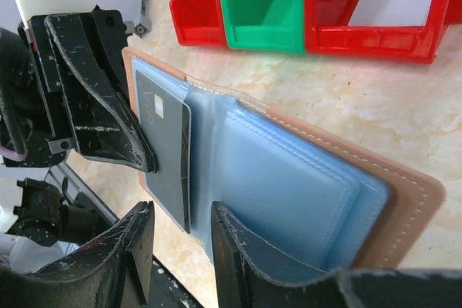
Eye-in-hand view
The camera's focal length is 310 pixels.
What's the straight-line gap from fingertip to the card holder at x=339, y=205, in cm? Tell me briefly.
Answer: I estimate 7.6 cm.
Left/right offset of the thin grey plastic card at x=164, y=111 with respect to the end effector, in cm? Tell me briefly.
Answer: Best guess: 0.8 cm left.
How far does the arm still need to advance before the fingertips are even with the thin grey plastic card at x=164, y=111, in cm? Tell me briefly.
Answer: Something like 3.7 cm.
